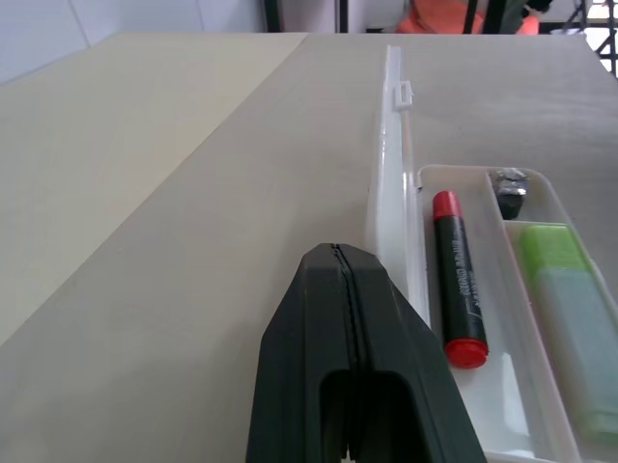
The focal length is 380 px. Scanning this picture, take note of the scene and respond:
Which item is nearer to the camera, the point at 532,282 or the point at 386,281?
the point at 386,281

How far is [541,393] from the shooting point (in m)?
0.156

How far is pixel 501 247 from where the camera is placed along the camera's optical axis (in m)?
0.217

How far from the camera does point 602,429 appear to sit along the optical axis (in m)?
0.137

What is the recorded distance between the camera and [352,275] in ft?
0.239

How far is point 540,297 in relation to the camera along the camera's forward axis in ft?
0.608

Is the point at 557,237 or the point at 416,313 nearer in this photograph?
the point at 416,313

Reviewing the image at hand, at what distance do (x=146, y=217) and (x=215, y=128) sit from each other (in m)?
0.148

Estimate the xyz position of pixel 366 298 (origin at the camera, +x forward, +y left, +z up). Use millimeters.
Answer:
(67, -10, -12)

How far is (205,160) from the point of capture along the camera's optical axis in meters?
0.339

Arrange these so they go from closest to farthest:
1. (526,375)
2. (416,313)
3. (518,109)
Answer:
(416,313)
(526,375)
(518,109)

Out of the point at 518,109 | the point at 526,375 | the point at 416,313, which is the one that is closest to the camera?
the point at 416,313

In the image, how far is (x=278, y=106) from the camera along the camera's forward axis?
16.57 inches

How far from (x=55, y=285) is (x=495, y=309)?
25.4 cm

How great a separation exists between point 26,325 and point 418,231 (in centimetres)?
22.9

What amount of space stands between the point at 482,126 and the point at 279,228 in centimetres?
22.3

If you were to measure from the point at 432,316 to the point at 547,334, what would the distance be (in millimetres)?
51

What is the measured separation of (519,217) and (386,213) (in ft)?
0.595

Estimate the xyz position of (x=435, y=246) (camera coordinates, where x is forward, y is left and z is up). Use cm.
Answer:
(21.9, -7.3, -0.8)

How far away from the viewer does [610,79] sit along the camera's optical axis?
425 millimetres

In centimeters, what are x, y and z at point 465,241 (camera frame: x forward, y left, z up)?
(21.0, -8.7, -0.5)

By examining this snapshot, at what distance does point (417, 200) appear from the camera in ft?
0.820

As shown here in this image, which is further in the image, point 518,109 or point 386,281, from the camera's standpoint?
point 518,109
